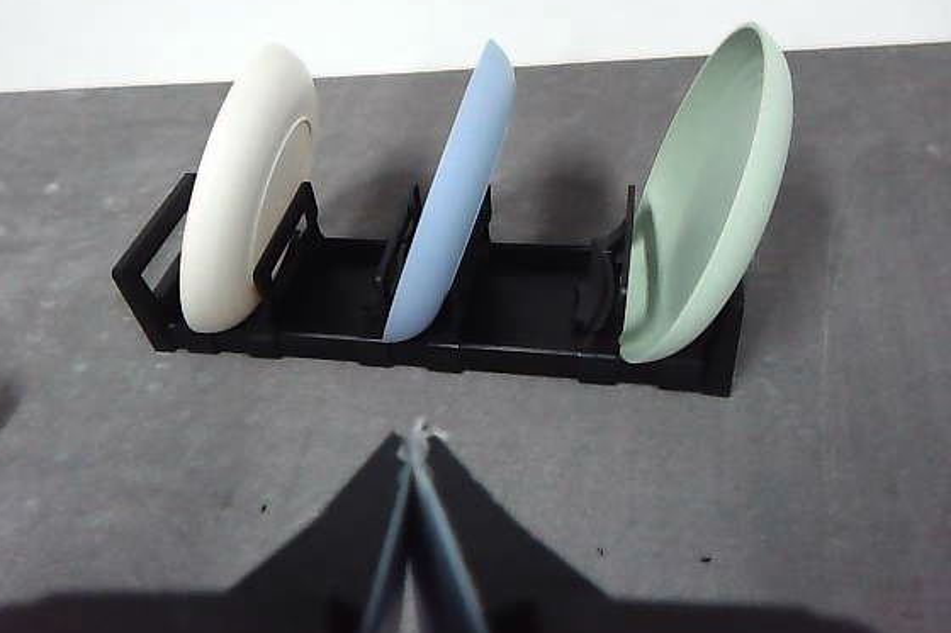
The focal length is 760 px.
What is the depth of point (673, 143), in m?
0.52
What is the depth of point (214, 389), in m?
0.53
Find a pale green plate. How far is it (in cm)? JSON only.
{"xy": [715, 177], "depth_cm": 45.6}
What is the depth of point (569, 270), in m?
0.55
